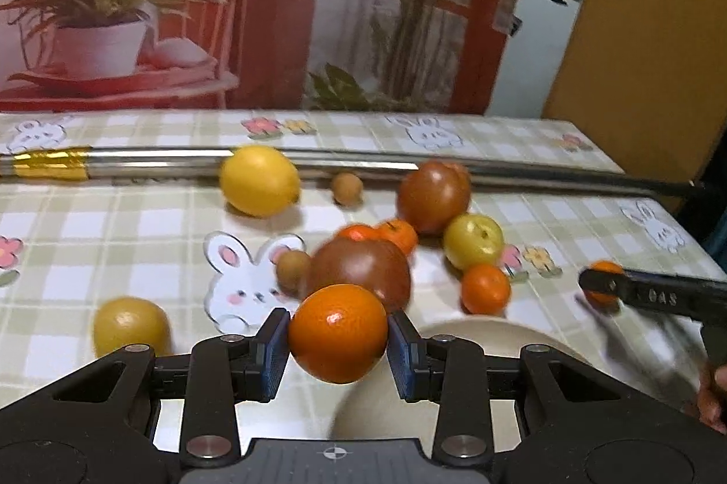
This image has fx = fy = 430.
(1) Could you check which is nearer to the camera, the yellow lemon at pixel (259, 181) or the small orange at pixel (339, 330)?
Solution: small orange
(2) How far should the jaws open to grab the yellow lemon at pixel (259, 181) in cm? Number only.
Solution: 5.5
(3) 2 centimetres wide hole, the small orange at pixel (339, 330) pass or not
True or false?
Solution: false
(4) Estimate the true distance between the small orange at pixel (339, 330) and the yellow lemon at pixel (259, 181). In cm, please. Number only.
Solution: 19.9
